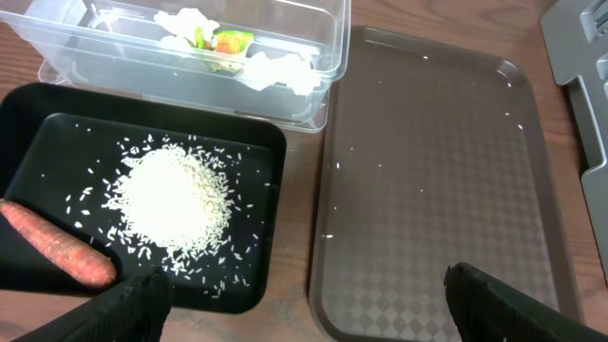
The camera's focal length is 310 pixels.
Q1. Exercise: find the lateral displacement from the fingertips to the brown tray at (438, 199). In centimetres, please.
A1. 16.1 cm right to line up with the brown tray at (438, 199).

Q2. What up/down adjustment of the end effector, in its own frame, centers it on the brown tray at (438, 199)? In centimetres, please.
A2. The up/down offset of the brown tray at (438, 199) from the tool axis, in the tool frame, is 12.2 cm down.

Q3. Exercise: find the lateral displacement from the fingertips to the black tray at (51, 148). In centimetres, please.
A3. 26.7 cm left to line up with the black tray at (51, 148).

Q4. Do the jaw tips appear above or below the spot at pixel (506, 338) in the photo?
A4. In the photo, the jaw tips are above the spot at pixel (506, 338).

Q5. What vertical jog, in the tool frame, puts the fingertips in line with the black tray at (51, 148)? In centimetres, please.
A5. The up/down offset of the black tray at (51, 148) from the tool axis, in the gripper frame, is 4.7 cm down.

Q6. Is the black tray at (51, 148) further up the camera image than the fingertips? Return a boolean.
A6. True.

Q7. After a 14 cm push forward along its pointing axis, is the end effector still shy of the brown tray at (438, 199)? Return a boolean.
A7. True

